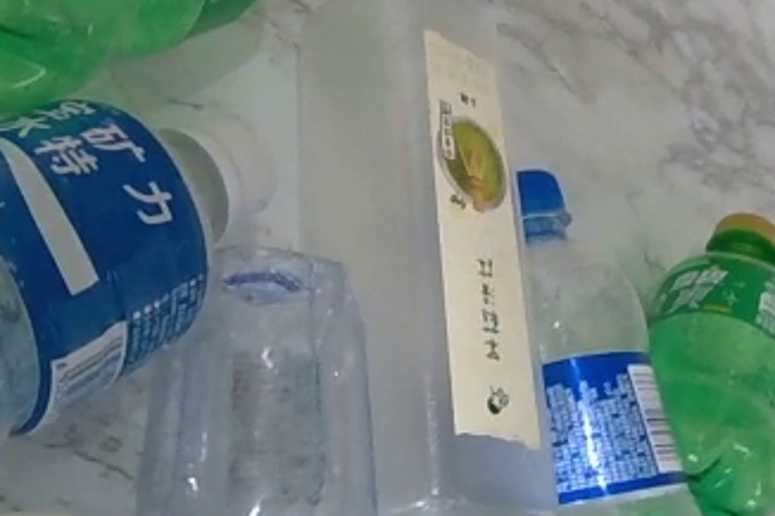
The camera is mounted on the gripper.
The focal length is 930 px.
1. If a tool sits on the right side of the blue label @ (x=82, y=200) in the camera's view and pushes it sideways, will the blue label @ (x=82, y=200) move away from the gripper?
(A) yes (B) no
A
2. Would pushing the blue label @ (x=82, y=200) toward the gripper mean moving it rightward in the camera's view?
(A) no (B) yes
B
